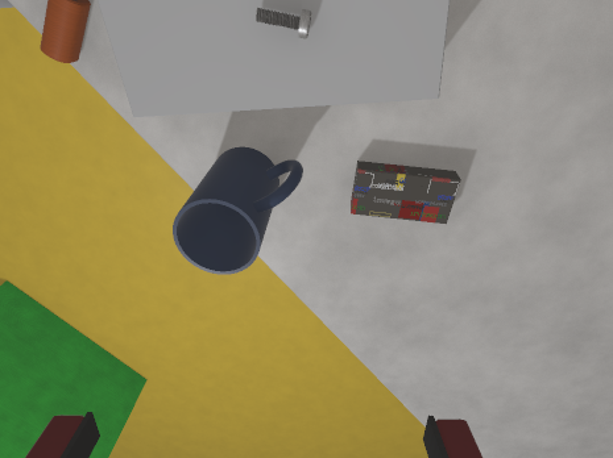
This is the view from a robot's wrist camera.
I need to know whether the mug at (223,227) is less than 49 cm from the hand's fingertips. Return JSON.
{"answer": true}
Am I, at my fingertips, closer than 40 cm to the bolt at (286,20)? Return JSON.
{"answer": true}
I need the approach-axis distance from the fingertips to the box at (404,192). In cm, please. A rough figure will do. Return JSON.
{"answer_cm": 26}
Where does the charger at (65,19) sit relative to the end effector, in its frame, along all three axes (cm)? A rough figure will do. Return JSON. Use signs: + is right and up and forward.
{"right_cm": -16, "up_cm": 12, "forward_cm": 26}
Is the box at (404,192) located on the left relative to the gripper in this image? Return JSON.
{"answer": false}
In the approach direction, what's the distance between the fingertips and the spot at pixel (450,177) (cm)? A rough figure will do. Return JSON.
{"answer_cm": 26}
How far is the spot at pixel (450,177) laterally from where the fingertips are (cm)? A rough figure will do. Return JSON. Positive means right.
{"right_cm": 14}
